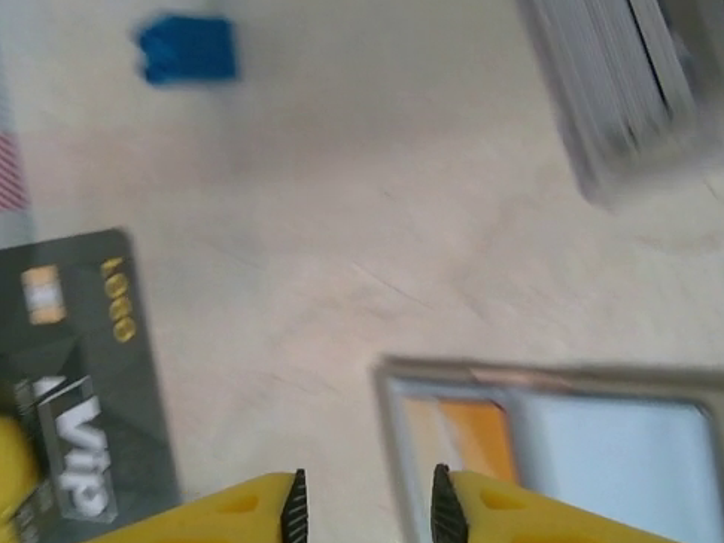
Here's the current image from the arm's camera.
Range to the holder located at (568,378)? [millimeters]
Estimated at 214 mm.

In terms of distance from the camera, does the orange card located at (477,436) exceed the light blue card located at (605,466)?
Yes.

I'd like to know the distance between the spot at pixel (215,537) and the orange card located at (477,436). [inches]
It's about 7.7 in.

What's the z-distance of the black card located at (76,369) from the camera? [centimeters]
I'd estimate 11.7 cm.

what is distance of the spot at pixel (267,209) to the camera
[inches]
Looks like 12.8 in.

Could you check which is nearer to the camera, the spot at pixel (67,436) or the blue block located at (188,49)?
Looks like the spot at pixel (67,436).

